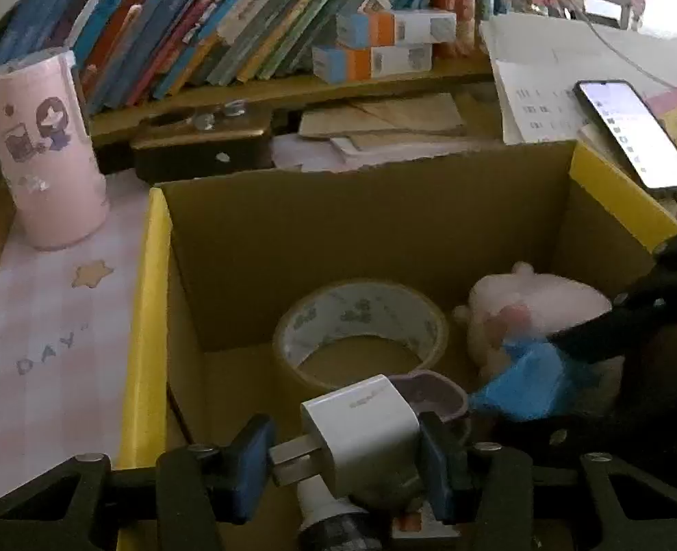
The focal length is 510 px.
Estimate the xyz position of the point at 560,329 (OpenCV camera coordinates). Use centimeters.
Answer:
(9.6, 2.3, 20.5)

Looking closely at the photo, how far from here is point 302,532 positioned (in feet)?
0.627

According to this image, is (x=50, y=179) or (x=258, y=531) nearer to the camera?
(x=258, y=531)

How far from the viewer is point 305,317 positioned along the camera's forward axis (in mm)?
276

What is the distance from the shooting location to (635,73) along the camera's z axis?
47.6 cm

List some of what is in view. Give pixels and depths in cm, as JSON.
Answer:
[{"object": "pink plush pig", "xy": [537, 309], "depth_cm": 21.9}, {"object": "yellow-rimmed cardboard box", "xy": [148, 309], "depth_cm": 16.9}, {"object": "lit phone", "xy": [634, 131], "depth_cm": 43.0}, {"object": "pink cylinder", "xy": [40, 149], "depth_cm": 34.8}, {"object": "white charger plug", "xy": [363, 434], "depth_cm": 13.1}, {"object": "small bottle", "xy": [328, 521], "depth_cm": 18.8}]

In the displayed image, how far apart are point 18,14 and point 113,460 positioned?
1.655 ft

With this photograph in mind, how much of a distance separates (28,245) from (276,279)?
0.935ft

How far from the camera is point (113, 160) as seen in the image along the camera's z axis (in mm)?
506

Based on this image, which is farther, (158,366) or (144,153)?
(144,153)

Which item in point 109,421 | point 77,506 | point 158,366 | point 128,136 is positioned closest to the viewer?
point 77,506

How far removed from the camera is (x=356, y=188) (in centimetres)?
25.1

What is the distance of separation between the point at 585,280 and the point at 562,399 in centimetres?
11.9

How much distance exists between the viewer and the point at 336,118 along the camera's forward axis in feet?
1.853

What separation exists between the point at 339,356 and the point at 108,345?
0.501 ft

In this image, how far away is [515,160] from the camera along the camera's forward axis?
10.33 inches

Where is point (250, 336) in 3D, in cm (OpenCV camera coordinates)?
(-5.2, 3.6, 29.8)

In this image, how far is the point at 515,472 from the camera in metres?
0.087
